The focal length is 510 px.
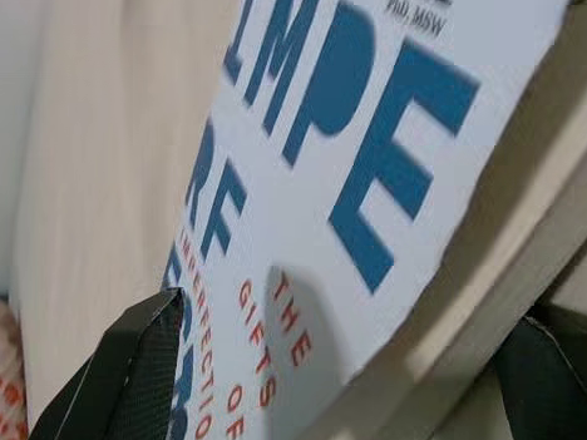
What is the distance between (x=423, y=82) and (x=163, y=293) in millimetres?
64

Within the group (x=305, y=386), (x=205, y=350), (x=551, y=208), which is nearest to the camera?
(x=551, y=208)

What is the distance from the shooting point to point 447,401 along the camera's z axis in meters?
0.093

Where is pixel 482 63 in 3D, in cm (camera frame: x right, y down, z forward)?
(2.7, -2.2, 7.2)

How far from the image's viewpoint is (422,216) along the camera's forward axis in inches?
3.12

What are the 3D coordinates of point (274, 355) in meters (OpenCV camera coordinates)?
(-0.004, 0.031, 0.116)

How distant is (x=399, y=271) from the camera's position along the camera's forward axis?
3.23 inches

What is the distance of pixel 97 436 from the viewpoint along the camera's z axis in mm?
67

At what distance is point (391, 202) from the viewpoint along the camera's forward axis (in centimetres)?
8.6

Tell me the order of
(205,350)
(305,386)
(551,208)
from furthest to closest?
(205,350)
(305,386)
(551,208)

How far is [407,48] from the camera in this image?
0.088 metres

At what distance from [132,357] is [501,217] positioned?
0.062m

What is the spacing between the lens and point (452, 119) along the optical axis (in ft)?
0.249

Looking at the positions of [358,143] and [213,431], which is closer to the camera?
[358,143]

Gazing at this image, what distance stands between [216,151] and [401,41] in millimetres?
98

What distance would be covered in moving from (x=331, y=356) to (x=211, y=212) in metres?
0.089

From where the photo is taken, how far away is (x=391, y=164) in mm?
87

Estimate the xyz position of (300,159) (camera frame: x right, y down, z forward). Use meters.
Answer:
(0.002, -0.014, 0.120)

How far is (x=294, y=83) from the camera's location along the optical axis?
0.426 feet

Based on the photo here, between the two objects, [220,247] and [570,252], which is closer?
[570,252]

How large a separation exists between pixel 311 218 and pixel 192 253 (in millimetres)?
85

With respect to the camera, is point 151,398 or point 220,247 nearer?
point 151,398
